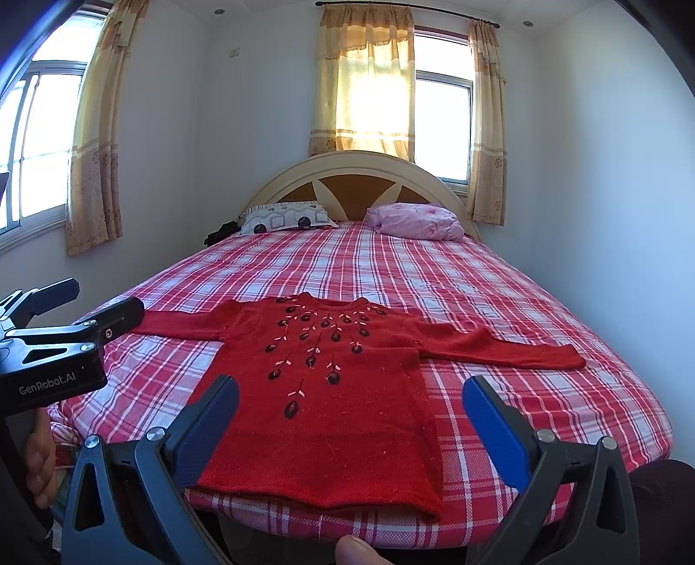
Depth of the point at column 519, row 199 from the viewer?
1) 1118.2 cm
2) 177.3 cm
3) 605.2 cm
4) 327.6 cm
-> 2
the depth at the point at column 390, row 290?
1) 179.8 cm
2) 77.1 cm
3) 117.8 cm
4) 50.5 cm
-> 2
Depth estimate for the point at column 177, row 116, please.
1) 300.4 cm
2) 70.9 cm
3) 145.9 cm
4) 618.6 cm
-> 3
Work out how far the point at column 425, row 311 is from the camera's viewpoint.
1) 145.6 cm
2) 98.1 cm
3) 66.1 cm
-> 3
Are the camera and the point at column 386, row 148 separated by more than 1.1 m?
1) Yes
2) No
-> 1
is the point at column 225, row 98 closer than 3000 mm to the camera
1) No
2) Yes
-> 2
